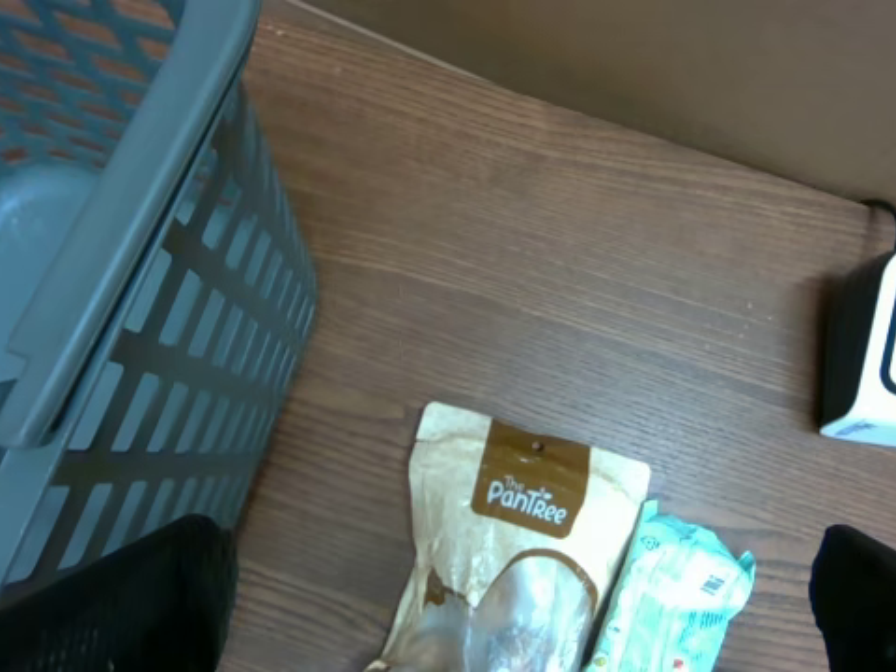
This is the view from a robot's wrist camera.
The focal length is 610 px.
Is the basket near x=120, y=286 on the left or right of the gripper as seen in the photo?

left

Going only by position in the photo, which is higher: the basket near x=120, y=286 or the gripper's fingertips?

the basket near x=120, y=286

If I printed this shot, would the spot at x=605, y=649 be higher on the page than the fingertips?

no

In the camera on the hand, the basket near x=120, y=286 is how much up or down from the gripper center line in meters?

up: 0.023 meters

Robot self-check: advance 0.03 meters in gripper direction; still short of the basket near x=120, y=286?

yes

